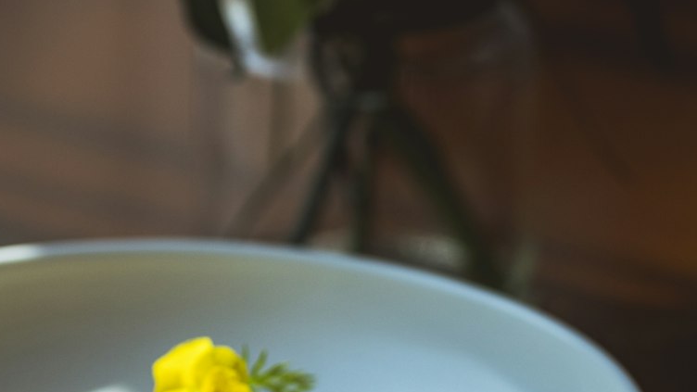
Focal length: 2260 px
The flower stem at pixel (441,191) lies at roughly seventy-nine centimetres from the camera.
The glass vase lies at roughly seventy-nine centimetres from the camera.
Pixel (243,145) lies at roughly eighty-eight centimetres from the camera.
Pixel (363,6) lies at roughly seventy-six centimetres from the camera.
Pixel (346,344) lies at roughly seventy centimetres from the camera.
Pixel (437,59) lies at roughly eighty centimetres from the camera.
